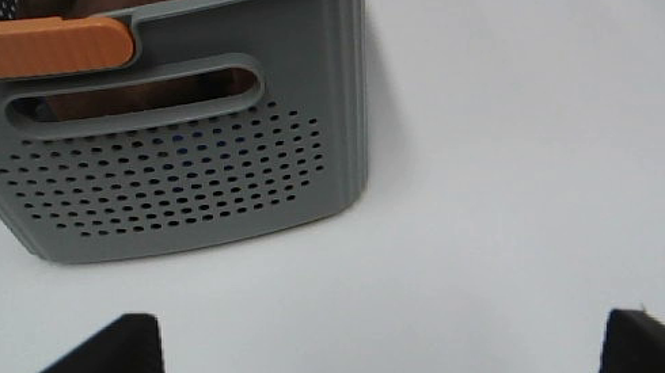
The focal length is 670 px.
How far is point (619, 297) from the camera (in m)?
0.411
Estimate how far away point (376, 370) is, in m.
0.383
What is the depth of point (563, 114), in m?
0.516
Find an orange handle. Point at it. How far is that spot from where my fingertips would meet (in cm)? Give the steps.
Where the fingertips would meet: at (379, 359), depth: about 12.1 cm
Orange handle: at (35, 46), depth: about 28.0 cm
Ahead = object depth - fingertip depth = 28.0 - 12.1 = 15.9 cm
Right of the fingertips: about -14.3 cm
Down from the fingertips: about -8.8 cm
Distance = sqrt(ahead^2 + right^2 + down^2) = sqrt(15.9^2 + (-14.3)^2 + (-8.8)^2) = 23.1 cm
